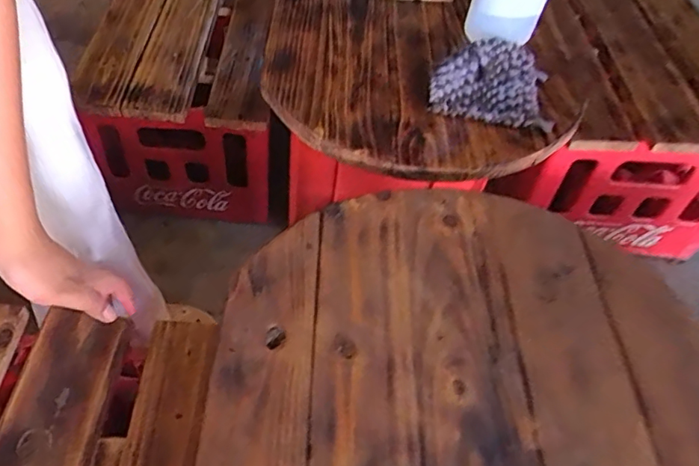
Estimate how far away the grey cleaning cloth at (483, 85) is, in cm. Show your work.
Opposite edges: (429, 79), (546, 79)
Physical size ≈ 13.4 cm
Size in the image = 546 - 429 = 117 px
Focal length ≈ 540 px
Depth = focal length · physical size / size in the image = 540 · 13.4 / 117 = 61.8 cm
